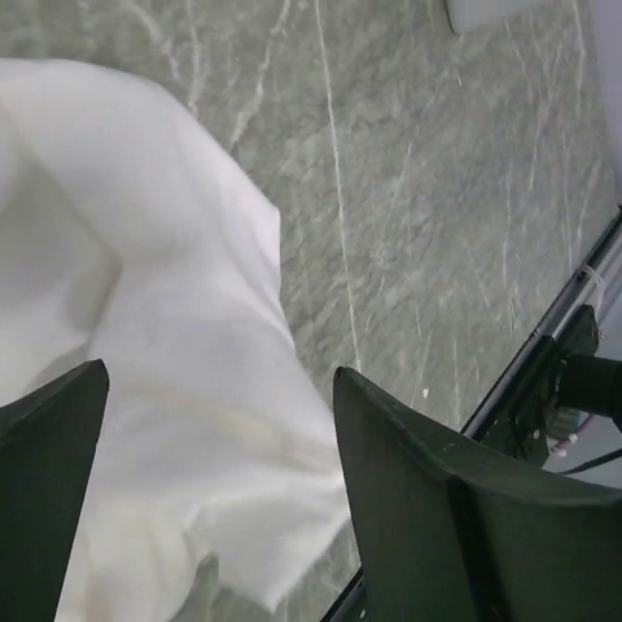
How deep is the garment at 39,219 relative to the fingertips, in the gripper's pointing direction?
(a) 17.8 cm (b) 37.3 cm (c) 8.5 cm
c
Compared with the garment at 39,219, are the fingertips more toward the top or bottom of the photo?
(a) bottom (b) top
a
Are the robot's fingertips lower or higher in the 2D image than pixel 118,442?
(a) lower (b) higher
b
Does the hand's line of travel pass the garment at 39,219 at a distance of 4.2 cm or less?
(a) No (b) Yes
a
